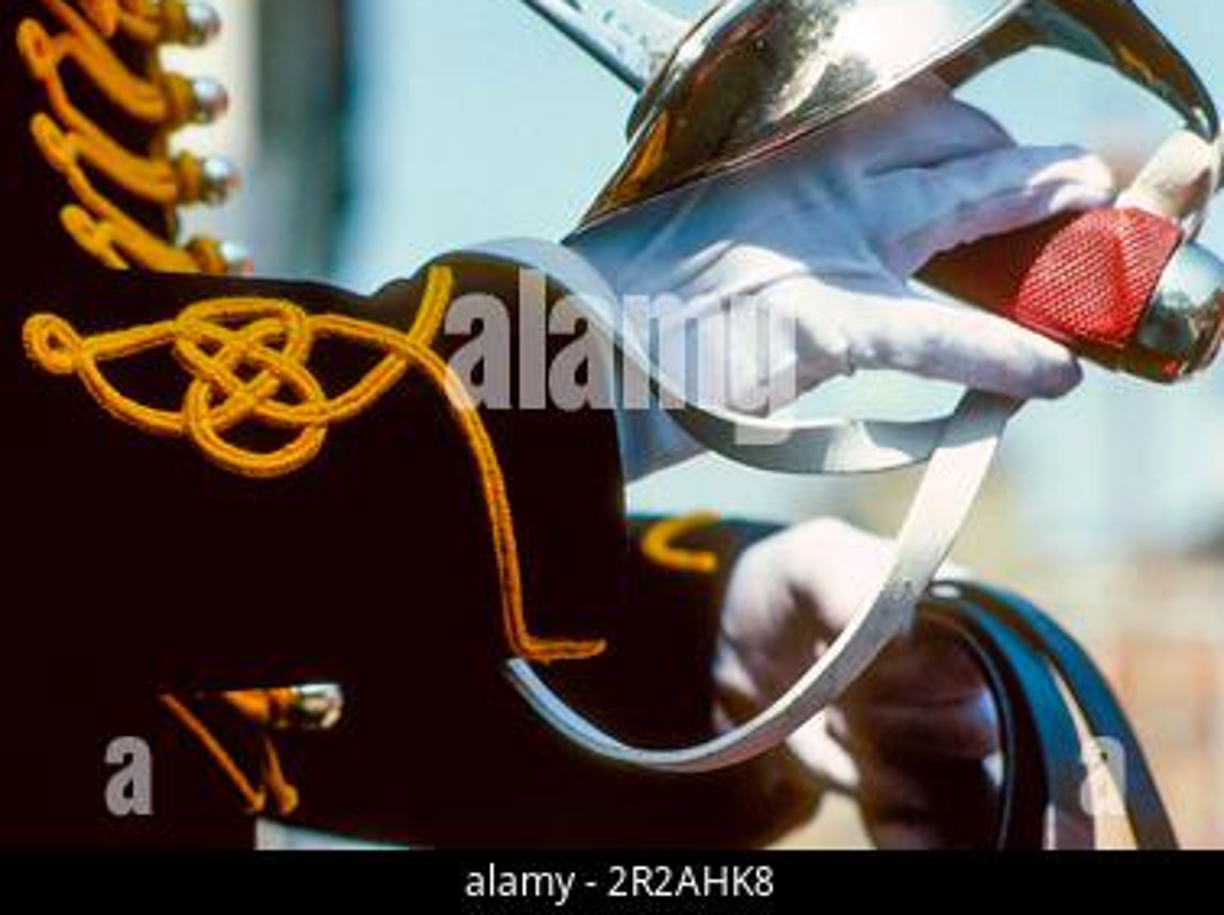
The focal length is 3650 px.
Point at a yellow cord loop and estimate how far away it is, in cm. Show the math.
Position in the image: (297, 403)
Edges: (30, 319), (602, 644)
Size in pixels = sqrt((602 - 30)^2 + (644 - 319)^2) = 658 px
Physical size: about 17.1 cm
Depth = focal length * physical size / size in pixels = 3650 * 17.1 / 658 = 94.9 cm
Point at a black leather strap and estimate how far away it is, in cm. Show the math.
Position in the image: (1047, 721)
Edges: (962, 582), (1144, 848)
Size in pixels = sqrt((1144 - 962)^2 + (848 - 582)^2) = 322 px
Physical size: about 9.6 cm
Depth = focal length * physical size / size in pixels = 3650 * 9.6 / 322 = 108.8 cm
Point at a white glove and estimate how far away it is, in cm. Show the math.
Position in the image: (836, 261)
Edges: (641, 326), (1108, 176)
Size in pixels = sqrt((1108 - 641)^2 + (326 - 176)^2) = 490 px
Physical size: about 13.3 cm
Depth = focal length * physical size / size in pixels = 3650 * 13.3 / 490 = 99.1 cm
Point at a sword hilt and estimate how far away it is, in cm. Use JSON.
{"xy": [1102, 290], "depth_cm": 97.0}
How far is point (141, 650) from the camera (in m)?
0.931
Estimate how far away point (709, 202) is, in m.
0.987
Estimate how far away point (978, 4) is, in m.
0.979
